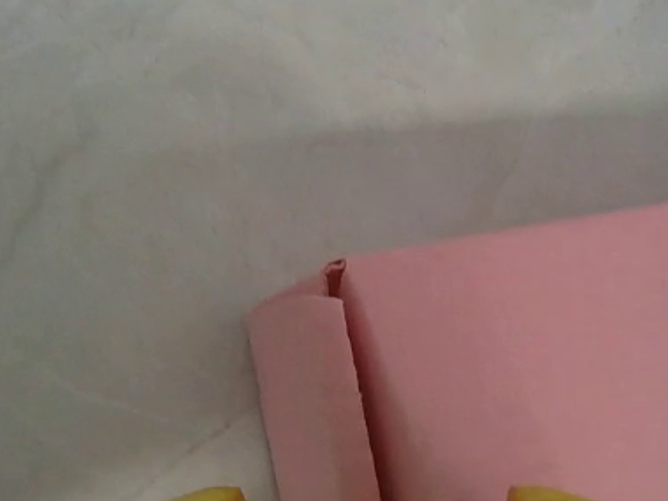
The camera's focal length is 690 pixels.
which farther point (211, 329) or point (466, 48) ... point (466, 48)
point (85, 443) distance from viewpoint (centimeters) ... 12.7
point (621, 345) depth from viewpoint (centimeters) ... 11.8
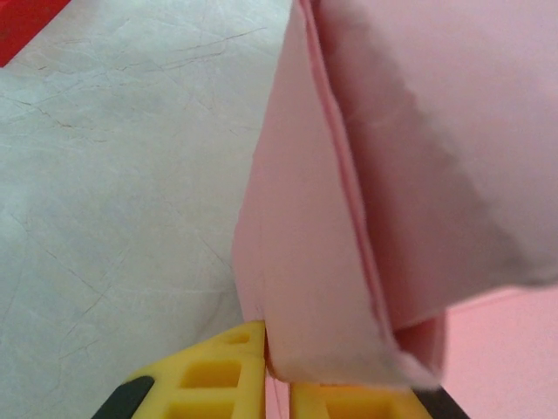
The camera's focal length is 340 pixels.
which farther point (223, 146) or point (233, 338) ... point (223, 146)
point (173, 129) distance from viewpoint (centimeters) ... 14.9
point (286, 333) depth from viewpoint (centimeters) ... 7.0
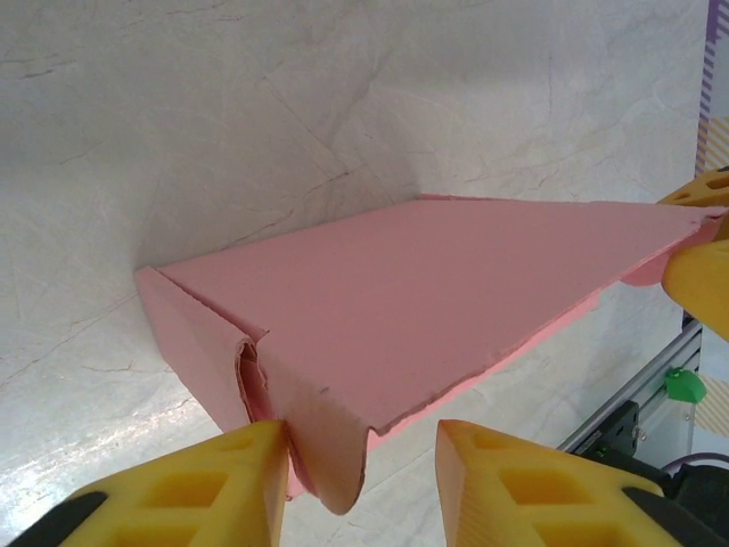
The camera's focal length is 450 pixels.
which farther point (612, 138) or point (212, 52) ... point (612, 138)
point (393, 254) distance from viewpoint (centimeters) ... 15.0
point (276, 84) depth from viewpoint (centimeters) ... 19.3
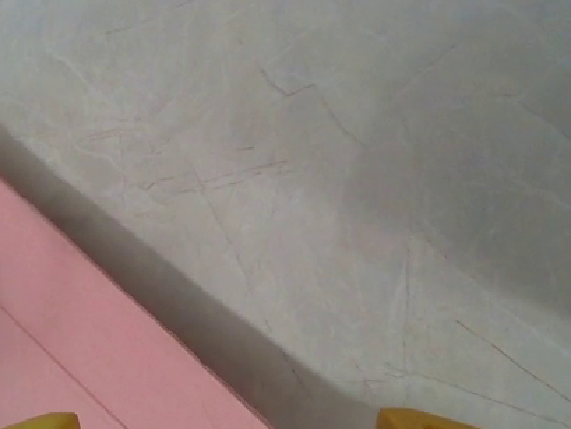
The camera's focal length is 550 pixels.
which farther point (506, 28) or point (194, 102) ... point (194, 102)
point (186, 394) distance from viewpoint (centimeters) ... 13.9
point (448, 208) depth from viewpoint (centimeters) ... 12.4
